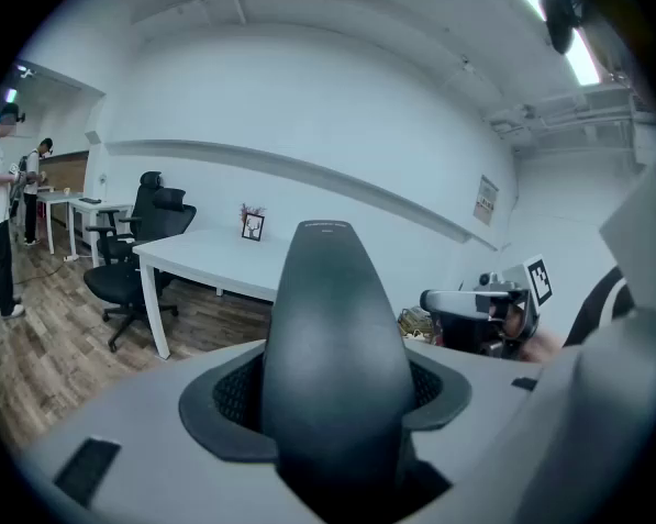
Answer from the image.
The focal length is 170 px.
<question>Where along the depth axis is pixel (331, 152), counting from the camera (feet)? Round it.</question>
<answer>4 feet</answer>
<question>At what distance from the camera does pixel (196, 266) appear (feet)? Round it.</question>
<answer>2 feet</answer>
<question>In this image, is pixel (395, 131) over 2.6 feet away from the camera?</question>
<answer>yes</answer>
